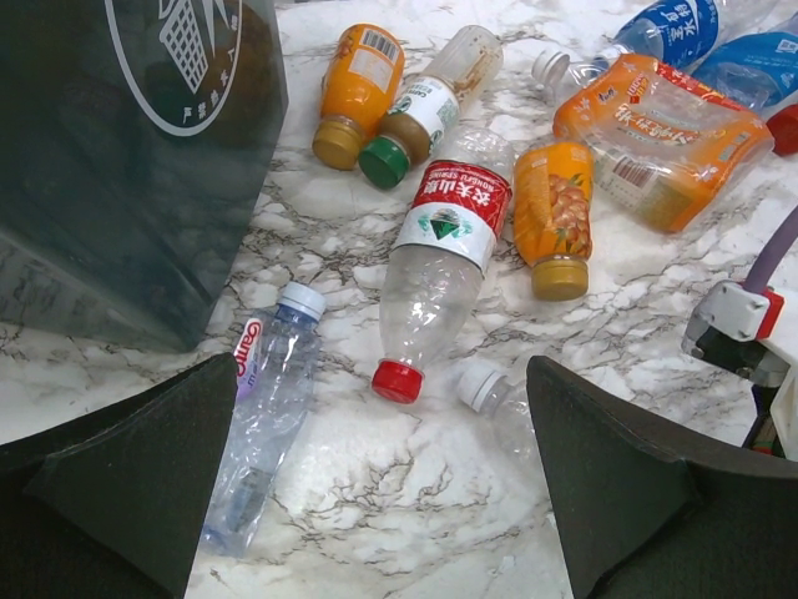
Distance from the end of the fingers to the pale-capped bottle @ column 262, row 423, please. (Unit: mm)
Roughly 199 millimetres.
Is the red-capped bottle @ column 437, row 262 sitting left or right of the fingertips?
Right.
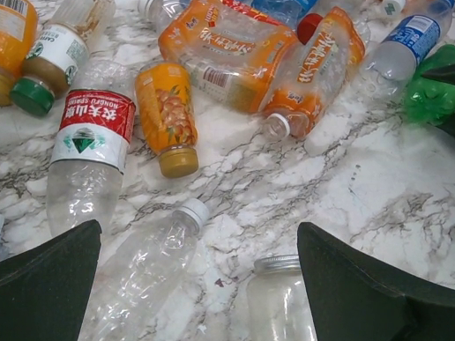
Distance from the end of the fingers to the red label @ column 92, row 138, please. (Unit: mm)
Roughly 215 millimetres.
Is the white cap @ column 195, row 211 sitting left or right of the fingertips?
Left.
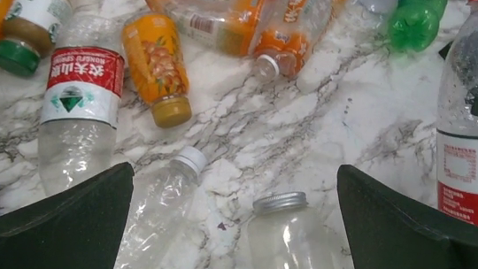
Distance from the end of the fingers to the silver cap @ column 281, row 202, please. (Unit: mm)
Roughly 176 millimetres.
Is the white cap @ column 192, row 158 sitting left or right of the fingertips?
Left.
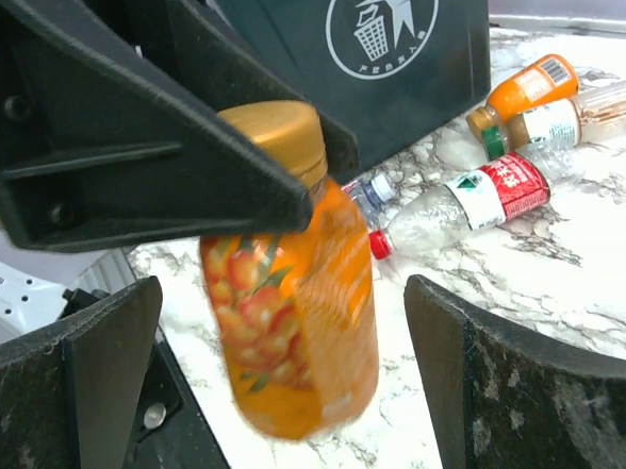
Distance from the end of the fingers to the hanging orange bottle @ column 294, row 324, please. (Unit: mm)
Roughly 31 millimetres.
